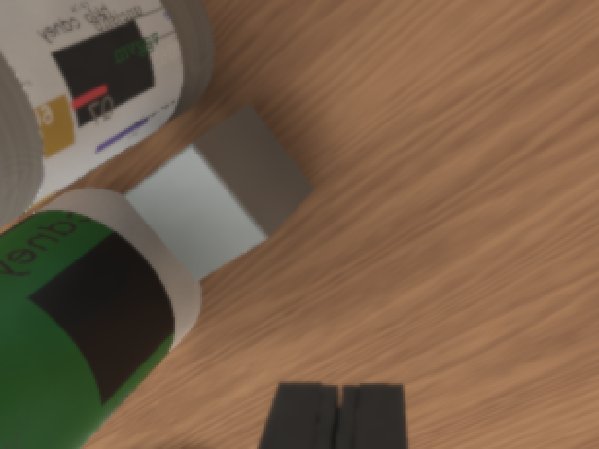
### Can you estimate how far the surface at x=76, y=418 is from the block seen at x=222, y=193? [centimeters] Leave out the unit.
6.8

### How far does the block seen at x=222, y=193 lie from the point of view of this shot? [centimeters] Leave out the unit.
18.0

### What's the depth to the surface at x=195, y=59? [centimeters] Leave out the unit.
18.9

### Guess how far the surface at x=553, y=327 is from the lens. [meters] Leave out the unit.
0.191

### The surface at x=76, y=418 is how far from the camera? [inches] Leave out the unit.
7.7

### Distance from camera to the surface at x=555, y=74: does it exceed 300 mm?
No

